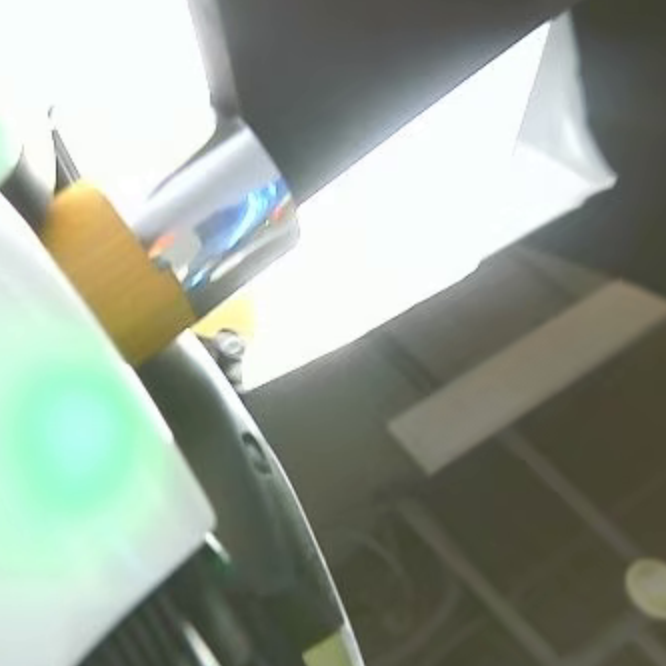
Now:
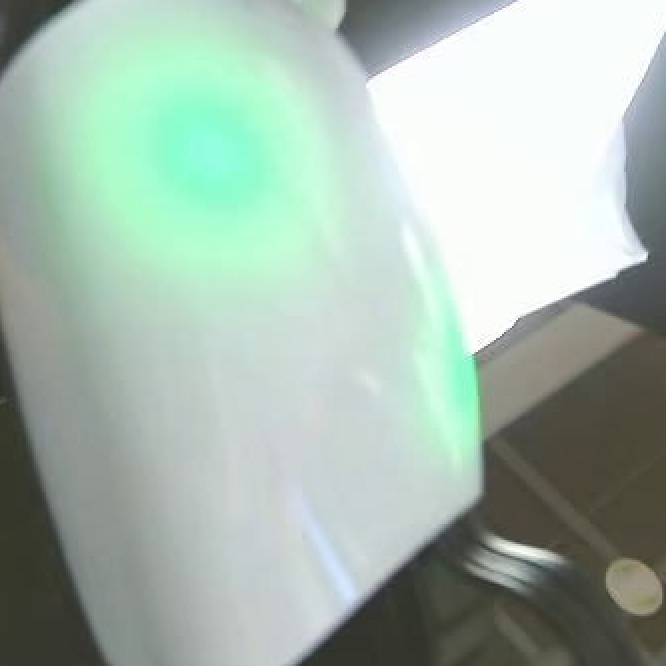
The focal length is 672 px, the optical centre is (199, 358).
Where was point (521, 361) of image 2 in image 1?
[532, 349]
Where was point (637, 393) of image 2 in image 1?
[660, 385]
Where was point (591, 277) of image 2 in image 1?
[554, 207]
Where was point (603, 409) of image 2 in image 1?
[623, 402]
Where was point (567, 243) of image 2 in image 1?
[519, 164]
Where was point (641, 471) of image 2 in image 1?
[664, 467]
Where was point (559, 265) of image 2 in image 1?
[514, 191]
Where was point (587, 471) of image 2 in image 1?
[605, 466]
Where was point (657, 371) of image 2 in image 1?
out of view
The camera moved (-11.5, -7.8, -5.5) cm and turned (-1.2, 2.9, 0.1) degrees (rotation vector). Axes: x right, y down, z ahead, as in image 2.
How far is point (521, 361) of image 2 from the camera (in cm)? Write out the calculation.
Same point in image 1: (532, 349)
Lens distortion: small
Corrected for the turn = (532, 349) rotated by (1.2, -2.9, -0.1) degrees = (491, 335)
Shift in x = 491 - 521 = -30 px
Pixels from centre = 491 - 199 = 292 px
Depth = (focal length * move right - pixels from centre * move ahead) / shift = (672 * (-11.5) - 292 * (-5.5)) / (-30) = (-7728 - (-1606)) / (-30) = -6122 / (-30) = 204.1 cm
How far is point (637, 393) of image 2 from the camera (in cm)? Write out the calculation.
Same point in image 1: (660, 385)
Lens distortion: too large to triangulate
Depth: about 223.4 cm
